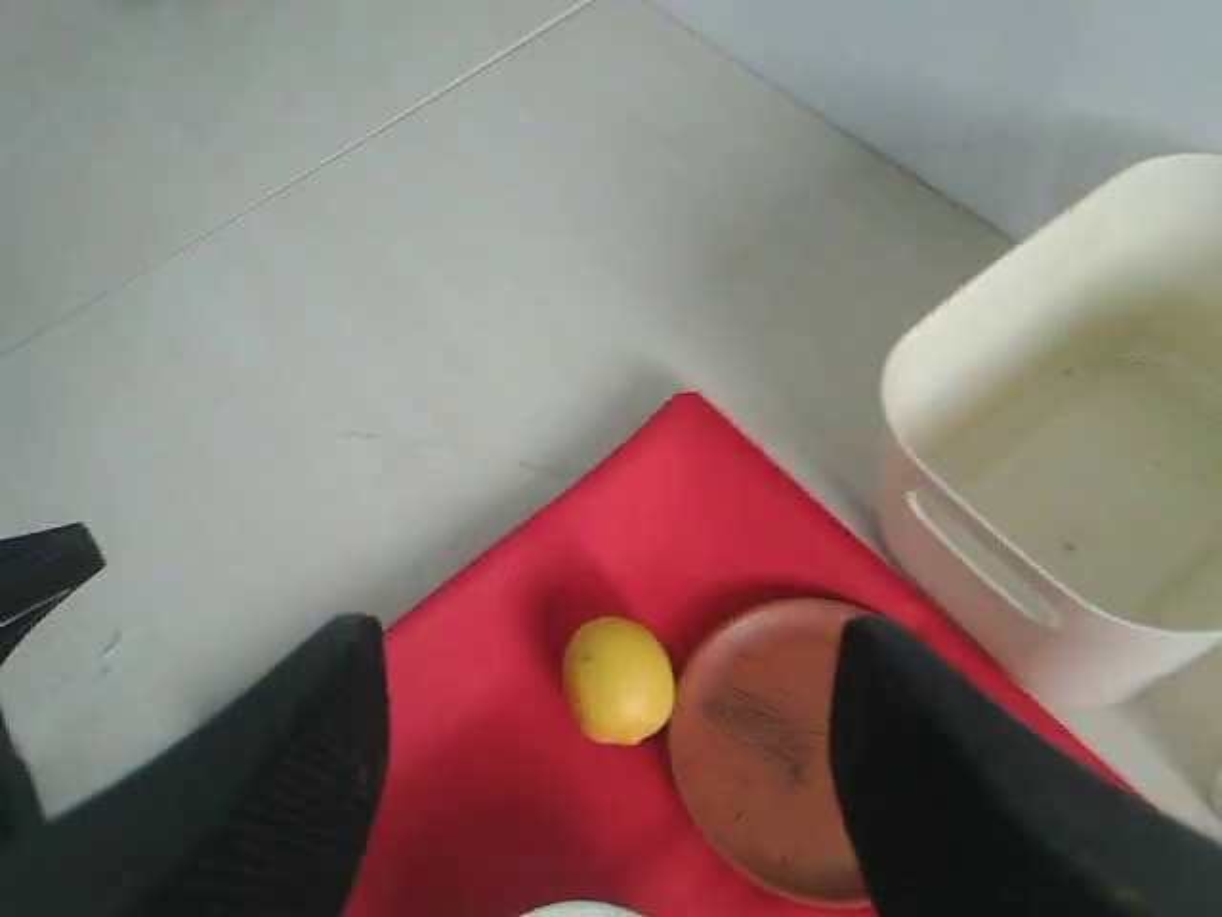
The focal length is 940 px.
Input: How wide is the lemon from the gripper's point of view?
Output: 0.057 m
